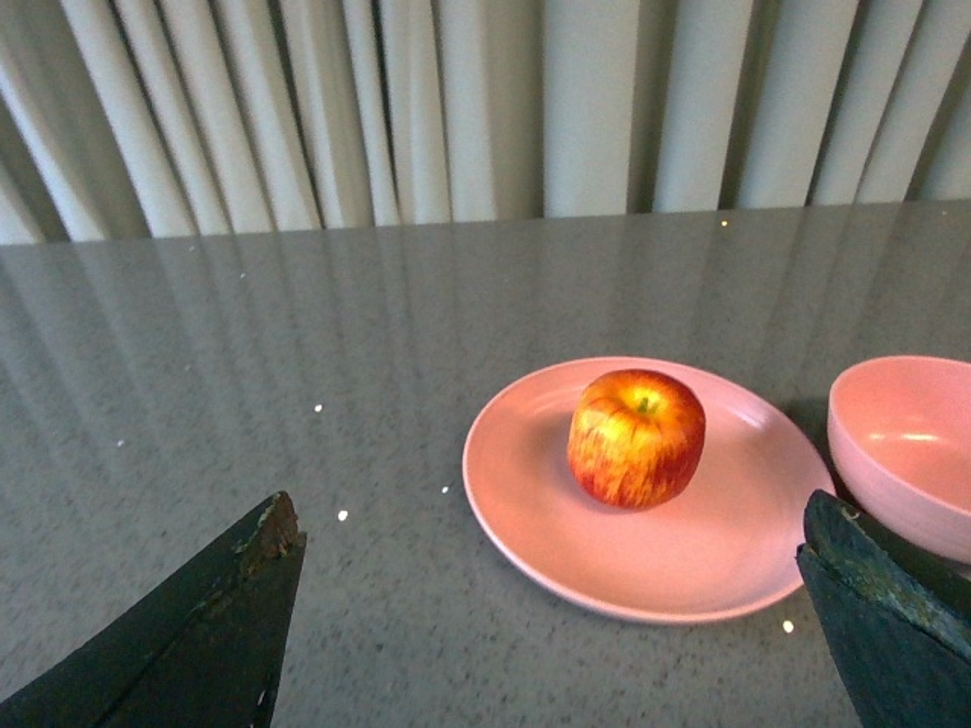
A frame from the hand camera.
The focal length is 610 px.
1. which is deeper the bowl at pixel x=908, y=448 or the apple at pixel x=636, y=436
bowl
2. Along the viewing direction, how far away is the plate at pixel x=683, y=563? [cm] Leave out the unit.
30.1
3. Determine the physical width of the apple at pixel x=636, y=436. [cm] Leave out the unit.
6.6
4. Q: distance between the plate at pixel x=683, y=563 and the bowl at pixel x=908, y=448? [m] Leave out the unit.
0.172
